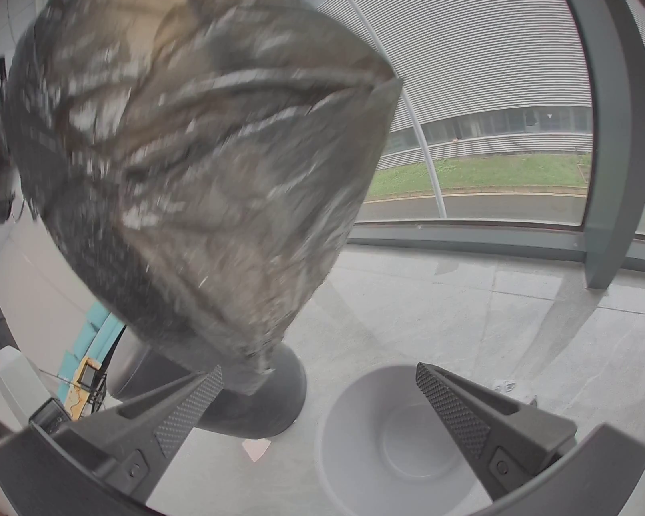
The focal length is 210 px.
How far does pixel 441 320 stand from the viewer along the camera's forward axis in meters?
0.461

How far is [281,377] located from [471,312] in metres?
0.487

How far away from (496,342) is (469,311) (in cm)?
9.8

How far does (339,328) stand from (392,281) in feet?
0.720

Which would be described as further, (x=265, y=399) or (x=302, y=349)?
(x=302, y=349)

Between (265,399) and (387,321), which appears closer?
(265,399)

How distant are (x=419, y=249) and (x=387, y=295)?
0.190 meters

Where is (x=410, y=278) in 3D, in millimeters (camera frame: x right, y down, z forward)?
(263, 59, 594)

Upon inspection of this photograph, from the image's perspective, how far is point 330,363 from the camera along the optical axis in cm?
54.6

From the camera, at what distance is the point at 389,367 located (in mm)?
258

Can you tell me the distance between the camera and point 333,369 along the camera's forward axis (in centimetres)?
52.7

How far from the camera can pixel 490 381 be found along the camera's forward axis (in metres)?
0.309

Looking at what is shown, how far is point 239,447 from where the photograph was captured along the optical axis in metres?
0.467

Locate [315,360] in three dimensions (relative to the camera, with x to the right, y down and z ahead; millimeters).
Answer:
(-21, 304, 577)

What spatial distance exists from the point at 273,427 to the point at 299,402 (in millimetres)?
95

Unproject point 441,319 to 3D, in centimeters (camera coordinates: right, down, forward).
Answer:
(29.5, 15.1, 46.2)

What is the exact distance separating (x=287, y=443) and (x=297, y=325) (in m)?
0.377

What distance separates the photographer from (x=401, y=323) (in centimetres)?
51.9

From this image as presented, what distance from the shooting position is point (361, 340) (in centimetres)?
54.5

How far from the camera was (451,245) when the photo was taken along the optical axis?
55.0cm

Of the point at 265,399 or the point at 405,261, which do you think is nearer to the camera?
the point at 265,399
